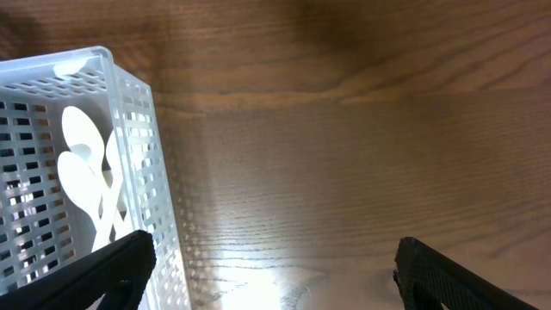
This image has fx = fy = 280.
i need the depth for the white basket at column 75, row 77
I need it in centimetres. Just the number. 23.0
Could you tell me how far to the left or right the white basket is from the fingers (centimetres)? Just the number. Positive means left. 16.5
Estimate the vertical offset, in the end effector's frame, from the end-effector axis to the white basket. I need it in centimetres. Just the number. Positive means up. 3.3
